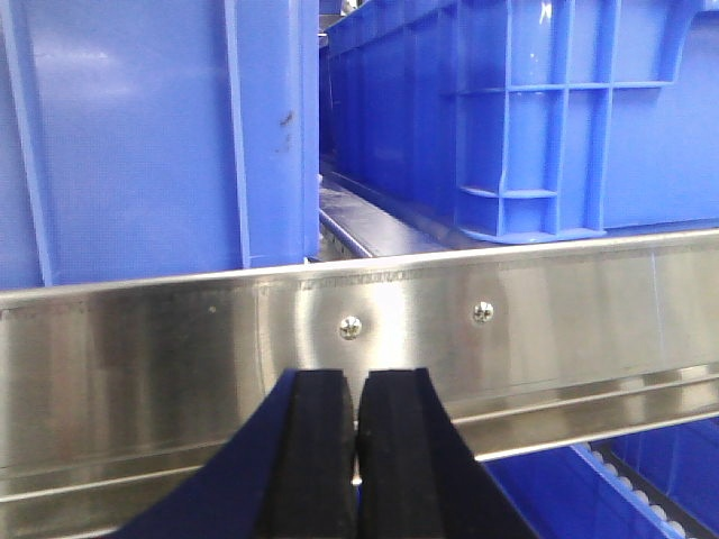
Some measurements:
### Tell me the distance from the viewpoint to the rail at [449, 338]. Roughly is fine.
249 mm.

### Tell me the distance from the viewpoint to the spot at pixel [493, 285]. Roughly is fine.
251 mm.

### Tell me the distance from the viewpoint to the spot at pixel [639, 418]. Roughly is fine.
286 mm.

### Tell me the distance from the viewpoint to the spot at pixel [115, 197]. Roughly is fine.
213 mm.

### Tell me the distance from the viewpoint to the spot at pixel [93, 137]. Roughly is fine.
205 mm.

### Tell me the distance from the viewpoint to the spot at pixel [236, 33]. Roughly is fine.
207 mm.

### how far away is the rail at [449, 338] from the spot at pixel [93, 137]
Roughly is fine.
166 mm.

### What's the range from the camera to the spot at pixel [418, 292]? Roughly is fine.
241 mm.

